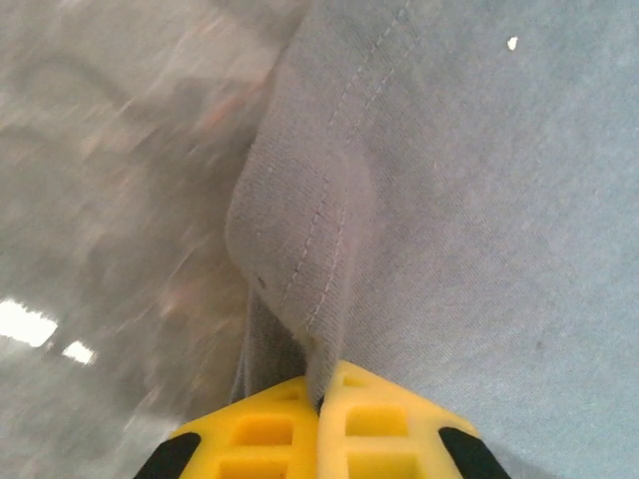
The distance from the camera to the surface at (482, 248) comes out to 4in.
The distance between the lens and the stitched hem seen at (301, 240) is 3in.
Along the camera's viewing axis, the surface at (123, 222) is 3in out.
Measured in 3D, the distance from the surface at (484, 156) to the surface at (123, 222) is 3in.
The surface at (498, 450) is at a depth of 5in.
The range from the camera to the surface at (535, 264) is 4in.
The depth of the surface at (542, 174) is 4in.
